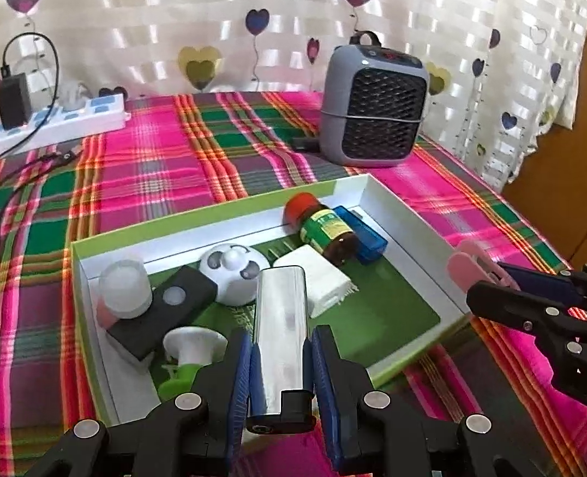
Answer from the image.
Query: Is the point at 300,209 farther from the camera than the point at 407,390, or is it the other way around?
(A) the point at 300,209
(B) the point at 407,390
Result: (A)
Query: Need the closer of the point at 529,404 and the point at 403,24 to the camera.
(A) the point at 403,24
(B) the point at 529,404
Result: (B)
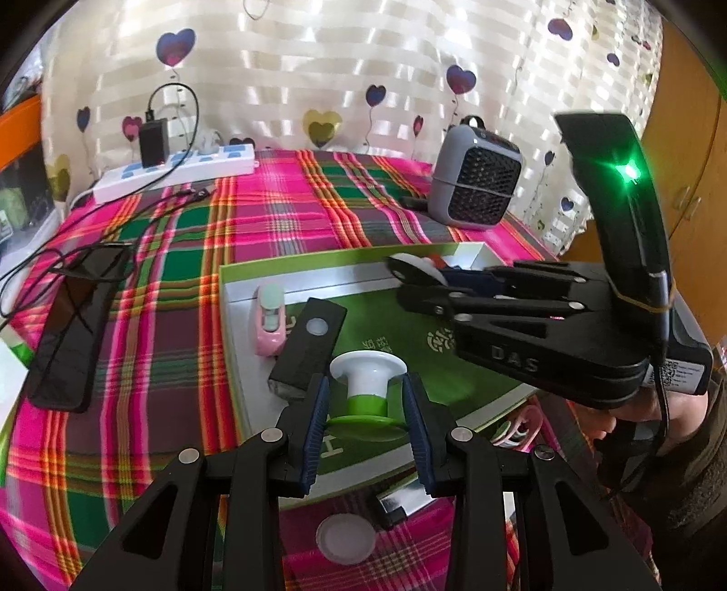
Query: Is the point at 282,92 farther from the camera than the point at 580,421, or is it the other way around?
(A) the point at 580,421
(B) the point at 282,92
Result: (B)
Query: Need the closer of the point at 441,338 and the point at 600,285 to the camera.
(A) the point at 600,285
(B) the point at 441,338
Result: (A)
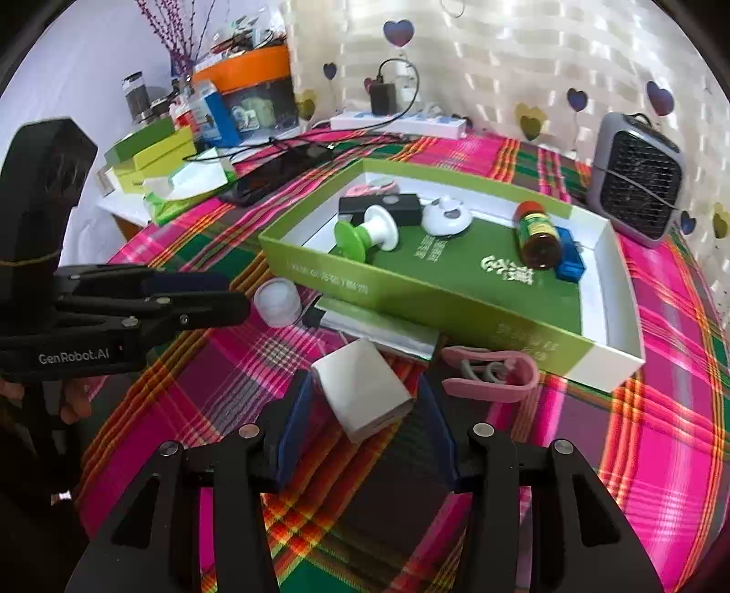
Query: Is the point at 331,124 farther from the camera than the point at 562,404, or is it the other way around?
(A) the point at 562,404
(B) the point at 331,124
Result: (B)
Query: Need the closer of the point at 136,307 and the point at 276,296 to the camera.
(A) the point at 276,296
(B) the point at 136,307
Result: (B)
